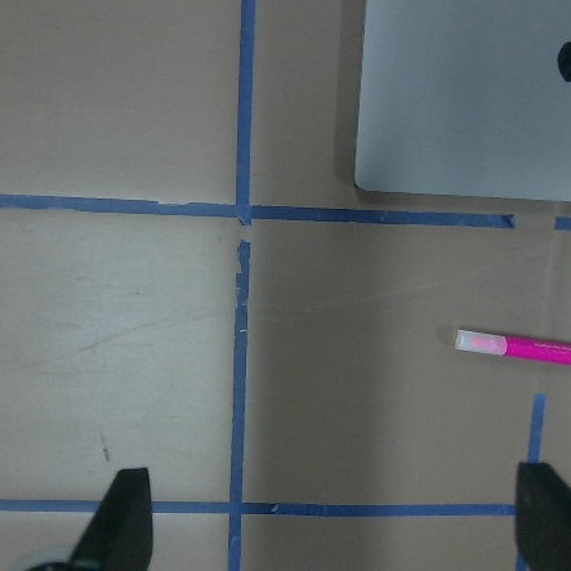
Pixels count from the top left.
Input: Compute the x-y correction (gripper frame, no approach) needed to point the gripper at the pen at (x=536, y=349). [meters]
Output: Right 0.182 m, down 0.043 m.
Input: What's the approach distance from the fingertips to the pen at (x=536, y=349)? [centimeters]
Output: 30.2 cm.
